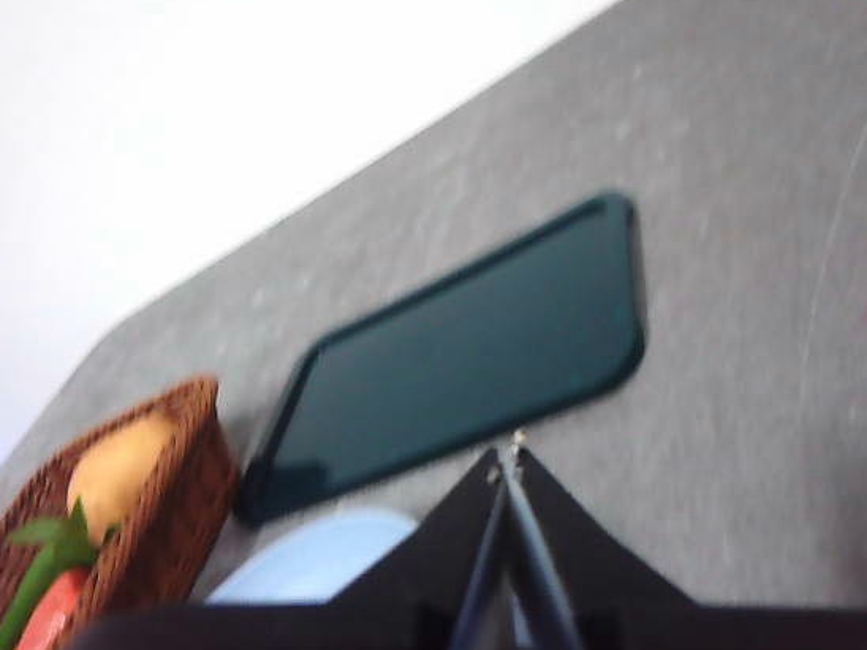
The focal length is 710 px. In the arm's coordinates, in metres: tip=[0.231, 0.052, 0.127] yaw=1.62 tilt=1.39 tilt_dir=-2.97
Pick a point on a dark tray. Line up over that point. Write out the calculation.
Dark tray: pixel (462, 345)
Going straight down, the gripper lands: below the image
Offset right in the image ≈ -0.097 m
Offset up in the image ≈ 0.247 m
Image right, in the arm's axes = (cos(yaw), sin(yaw)) = (cos(1.62), sin(1.62)) = (-0.049, 0.999)
Image up, in the arm's axes = (-sin(yaw), cos(yaw)) = (-0.999, -0.049)
Move = offset right · image right + offset up · image up = -0.097 · (-0.049, 0.999) + 0.247 · (-0.999, -0.049) = (-0.242, -0.109) m
New position = tip + move = (0.231, 0.052) + (-0.242, -0.109) = (-0.011, -0.057) m
Length of the move = √((-0.242)² + (-0.109)²) = 0.265 m
Lined up already (within 0.02 m)? 0.265 ≥ 0.02, so no
